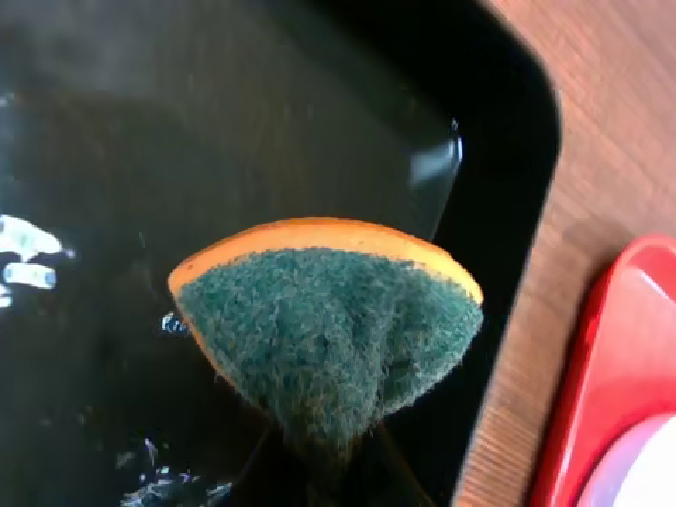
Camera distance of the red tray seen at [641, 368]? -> Approximately 24.0 centimeters.
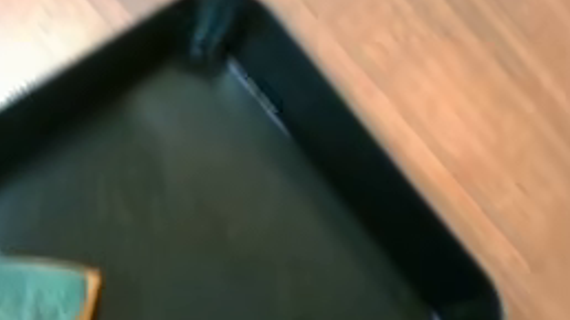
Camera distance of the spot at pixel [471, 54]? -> Approximately 37.9 centimeters.
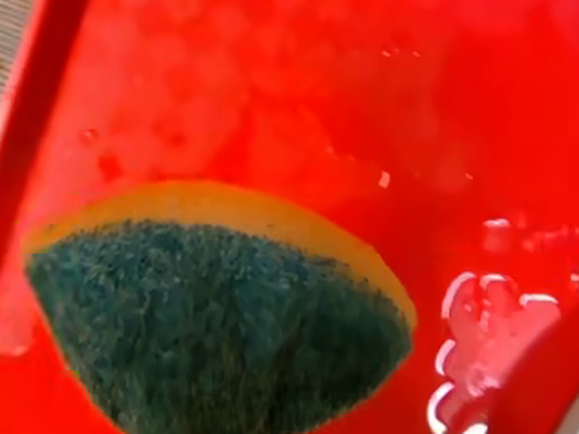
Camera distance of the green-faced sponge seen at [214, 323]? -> Approximately 7.1 centimeters.
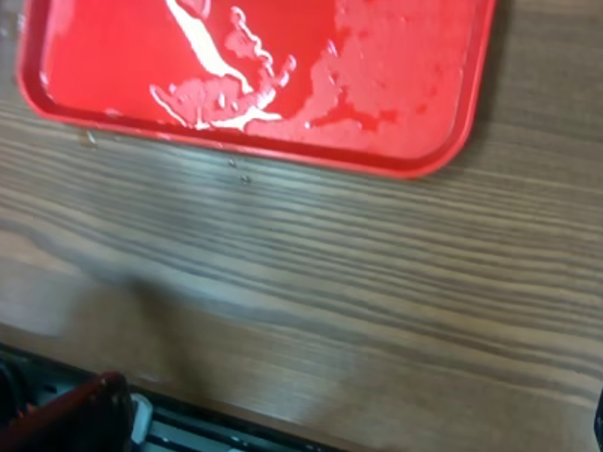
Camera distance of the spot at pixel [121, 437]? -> Approximately 9.8 centimeters.
